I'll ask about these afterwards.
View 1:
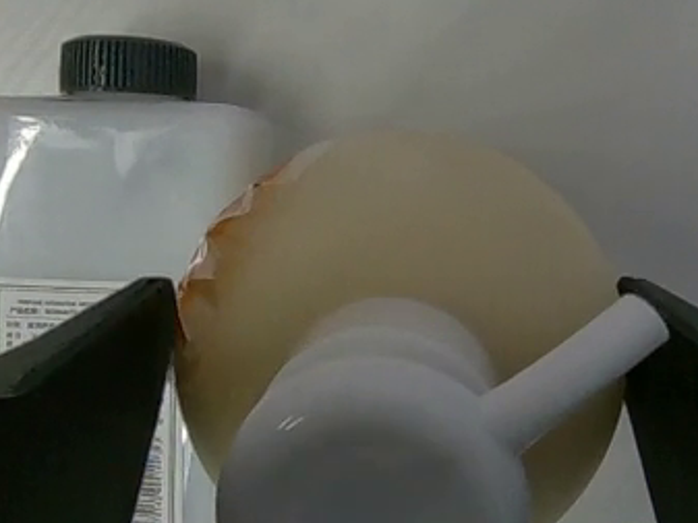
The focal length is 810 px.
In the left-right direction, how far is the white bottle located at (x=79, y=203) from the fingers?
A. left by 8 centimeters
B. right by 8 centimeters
A.
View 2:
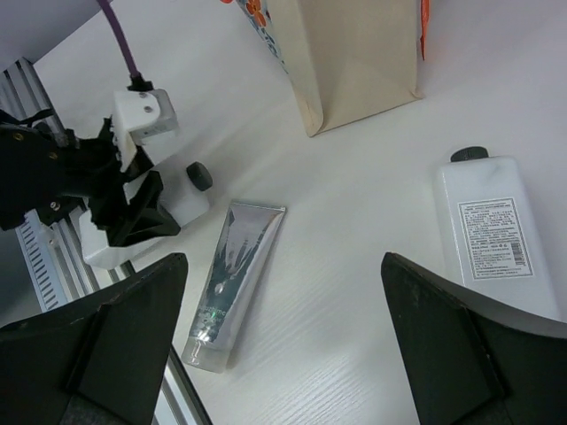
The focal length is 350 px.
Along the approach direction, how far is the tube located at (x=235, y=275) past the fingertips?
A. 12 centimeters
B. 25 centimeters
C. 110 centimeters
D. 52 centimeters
A.
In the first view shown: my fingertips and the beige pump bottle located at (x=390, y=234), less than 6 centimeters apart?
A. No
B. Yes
B.
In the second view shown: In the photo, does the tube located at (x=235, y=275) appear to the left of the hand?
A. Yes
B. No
A.
